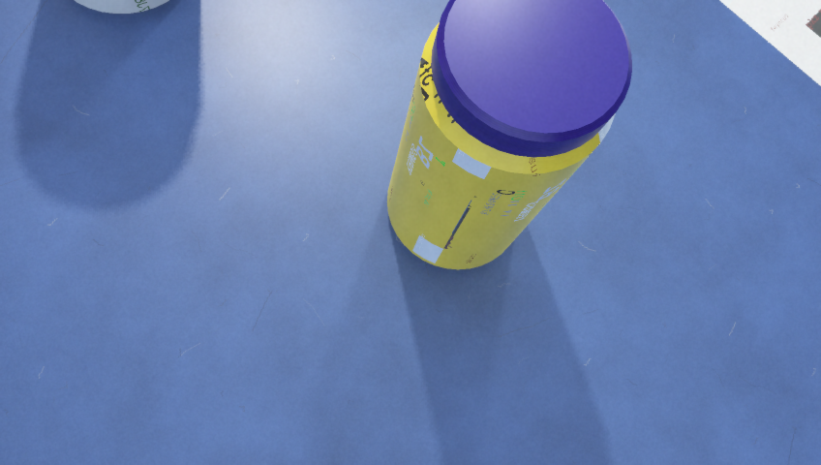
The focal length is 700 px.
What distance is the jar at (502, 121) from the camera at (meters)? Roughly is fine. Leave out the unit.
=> 0.20
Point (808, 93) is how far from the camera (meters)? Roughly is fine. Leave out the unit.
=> 0.40
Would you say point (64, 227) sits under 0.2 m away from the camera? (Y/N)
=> N.
